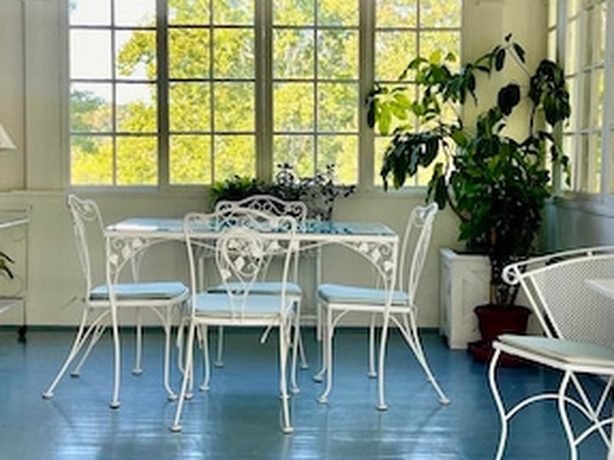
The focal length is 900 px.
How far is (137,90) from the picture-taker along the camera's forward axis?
639 centimetres

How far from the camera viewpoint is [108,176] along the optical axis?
6401 mm

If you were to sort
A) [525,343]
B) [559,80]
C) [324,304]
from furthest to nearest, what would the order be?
1. [559,80]
2. [324,304]
3. [525,343]

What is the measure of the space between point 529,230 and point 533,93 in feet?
3.25

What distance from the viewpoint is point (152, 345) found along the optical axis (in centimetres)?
597

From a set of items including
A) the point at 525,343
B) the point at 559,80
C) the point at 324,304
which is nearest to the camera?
the point at 525,343

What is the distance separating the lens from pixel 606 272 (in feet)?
12.5

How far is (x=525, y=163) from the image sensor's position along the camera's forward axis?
17.8ft

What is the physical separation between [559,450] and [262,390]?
1620 mm

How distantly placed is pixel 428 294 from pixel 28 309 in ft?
9.39

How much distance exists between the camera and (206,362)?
4.82 meters

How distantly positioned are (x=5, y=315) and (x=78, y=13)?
2.21 metres

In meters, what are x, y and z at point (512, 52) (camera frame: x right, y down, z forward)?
(1.46, -1.26, 6.34)

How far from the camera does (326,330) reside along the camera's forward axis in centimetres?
498

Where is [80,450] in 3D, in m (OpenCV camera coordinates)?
(-0.95, 0.92, 3.77)

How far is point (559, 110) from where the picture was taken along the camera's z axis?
221 inches

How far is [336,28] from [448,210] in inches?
60.0

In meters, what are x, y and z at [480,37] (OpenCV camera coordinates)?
(1.24, -1.37, 6.37)

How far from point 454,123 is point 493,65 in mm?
476

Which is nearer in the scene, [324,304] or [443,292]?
[324,304]

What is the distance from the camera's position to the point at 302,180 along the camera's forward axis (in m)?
6.32

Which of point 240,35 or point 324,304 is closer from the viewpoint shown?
point 324,304

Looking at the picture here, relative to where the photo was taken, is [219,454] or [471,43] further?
[471,43]
